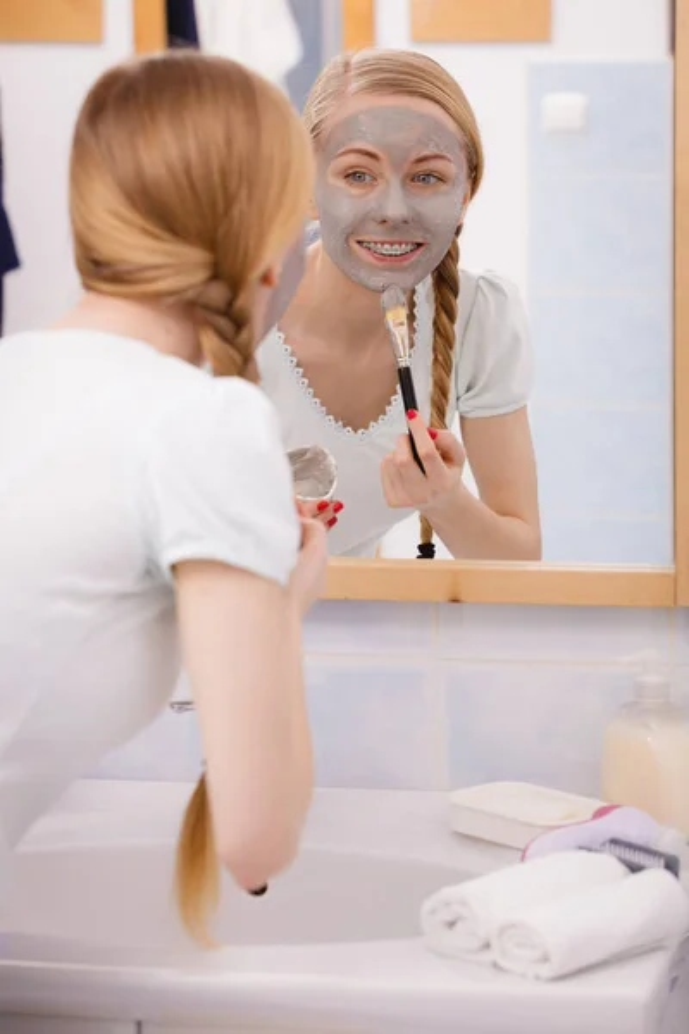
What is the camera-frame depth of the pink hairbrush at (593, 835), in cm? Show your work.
Edge pixels: (527, 845), (685, 845)
Real size across the view ~ 13.0 cm
Size in pixels = 685 - 527 = 158 px
Focal length ~ 2690 px
Distance from the camera = focal length * real size / size in pixels = 2690 * 13.0 / 158 = 221.3 cm
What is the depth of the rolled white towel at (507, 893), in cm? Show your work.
Edge pixels: (423, 938), (625, 869)
Real size across the view ~ 16.6 cm
Size in pixels = sqrt((625 - 423)**2 + (938 - 869)**2) = 213 px
Distance from the camera = focal length * real size / size in pixels = 2690 * 16.6 / 213 = 209.6 cm
